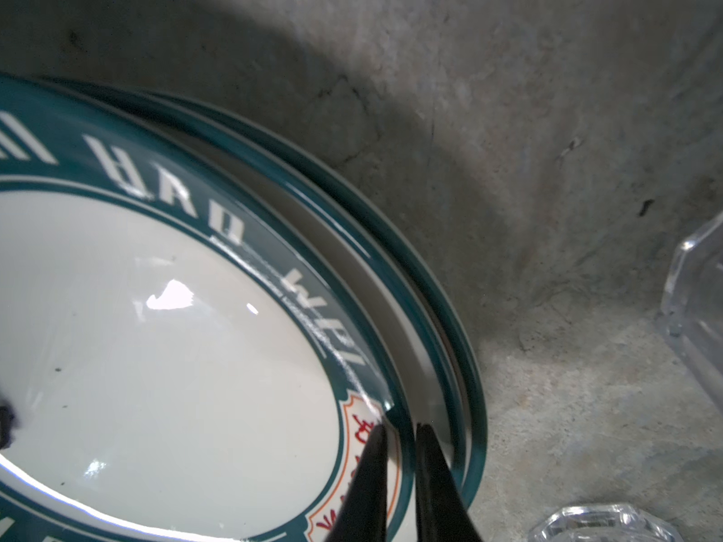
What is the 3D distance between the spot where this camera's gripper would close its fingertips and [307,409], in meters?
0.03

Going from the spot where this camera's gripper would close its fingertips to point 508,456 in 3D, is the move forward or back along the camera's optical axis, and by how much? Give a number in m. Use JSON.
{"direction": "forward", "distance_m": 0.028}

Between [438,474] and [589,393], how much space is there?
0.07 metres

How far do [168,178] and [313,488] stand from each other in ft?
0.39

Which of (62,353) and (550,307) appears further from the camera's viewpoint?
(62,353)

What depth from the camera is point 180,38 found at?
90 millimetres

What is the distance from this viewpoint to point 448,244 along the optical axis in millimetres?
93

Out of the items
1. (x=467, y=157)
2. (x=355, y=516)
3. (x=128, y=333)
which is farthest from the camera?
(x=128, y=333)

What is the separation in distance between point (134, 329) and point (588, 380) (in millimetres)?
157

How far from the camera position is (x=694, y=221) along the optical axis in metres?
0.07

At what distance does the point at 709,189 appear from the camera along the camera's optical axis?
2.71 inches

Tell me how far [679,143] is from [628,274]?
35 millimetres

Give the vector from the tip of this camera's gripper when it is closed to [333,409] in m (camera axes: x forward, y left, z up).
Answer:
(0.014, 0.020, 0.004)

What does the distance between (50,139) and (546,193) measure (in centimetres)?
11.6

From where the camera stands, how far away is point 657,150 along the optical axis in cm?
6.9

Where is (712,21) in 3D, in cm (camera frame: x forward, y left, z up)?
(5.8, -7.8, 5.3)

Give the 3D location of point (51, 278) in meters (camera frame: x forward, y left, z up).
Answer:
(0.103, 0.091, -0.002)

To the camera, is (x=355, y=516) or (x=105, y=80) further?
(x=105, y=80)

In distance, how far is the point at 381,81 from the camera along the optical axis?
81 mm

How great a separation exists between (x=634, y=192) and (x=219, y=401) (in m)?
0.15

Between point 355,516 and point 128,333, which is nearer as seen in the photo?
point 355,516

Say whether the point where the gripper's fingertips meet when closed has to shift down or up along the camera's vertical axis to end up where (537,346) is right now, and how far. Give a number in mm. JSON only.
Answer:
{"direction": "up", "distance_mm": 25}

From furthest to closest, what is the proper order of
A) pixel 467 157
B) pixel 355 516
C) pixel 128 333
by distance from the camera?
pixel 128 333, pixel 467 157, pixel 355 516

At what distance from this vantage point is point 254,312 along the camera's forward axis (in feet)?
0.33

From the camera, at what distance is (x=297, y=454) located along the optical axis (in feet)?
0.40

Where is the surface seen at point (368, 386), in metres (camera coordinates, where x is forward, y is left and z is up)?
(0.091, -0.003, -0.032)

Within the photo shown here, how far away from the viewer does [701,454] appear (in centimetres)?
10.0
